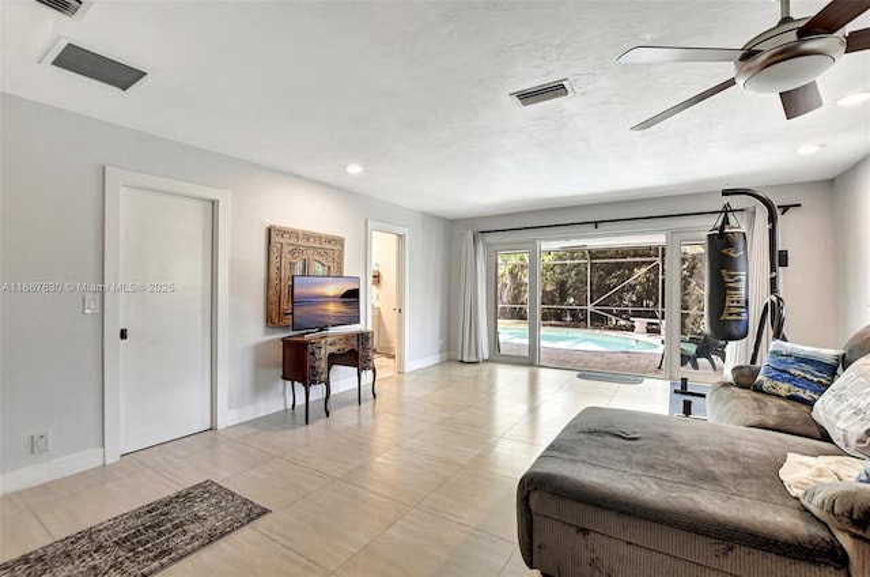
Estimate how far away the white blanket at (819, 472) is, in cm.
152.1
